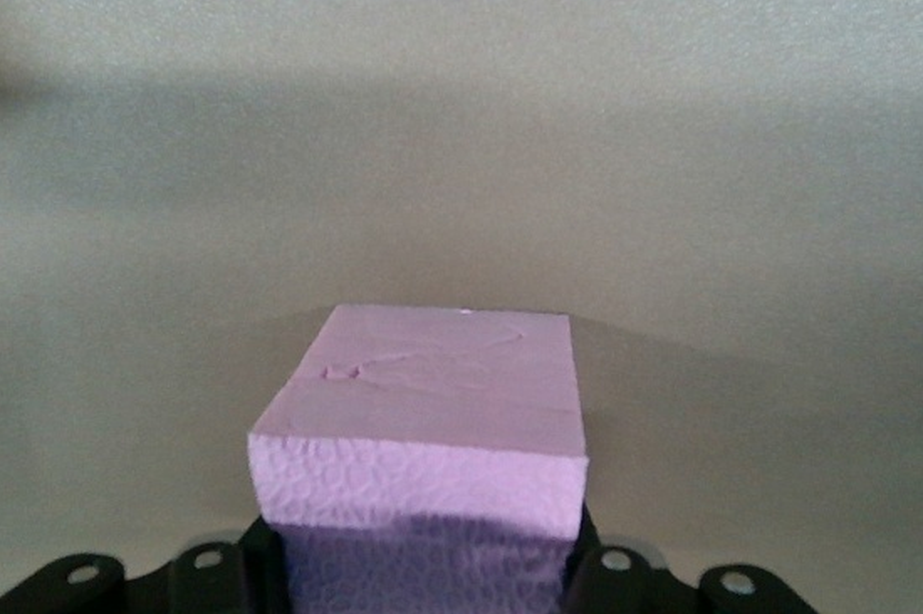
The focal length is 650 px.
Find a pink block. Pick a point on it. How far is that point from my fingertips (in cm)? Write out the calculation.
Where the fingertips would meet: pixel (434, 519), depth ~ 16.4 cm
Pink block: pixel (420, 447), depth ~ 11.2 cm
Ahead = object depth - fingertip depth = 11.2 - 16.4 = -5.2 cm
Right of the fingertips ~ 0.1 cm
Down from the fingertips ~ -3.2 cm
Distance = sqrt(ahead**2 + right**2 + down**2) = sqrt((-5.2)**2 + 0.1**2 + (-3.2)**2) = 6.1 cm
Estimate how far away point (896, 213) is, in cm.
15.5
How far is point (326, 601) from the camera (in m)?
0.125
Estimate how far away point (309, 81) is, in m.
0.154
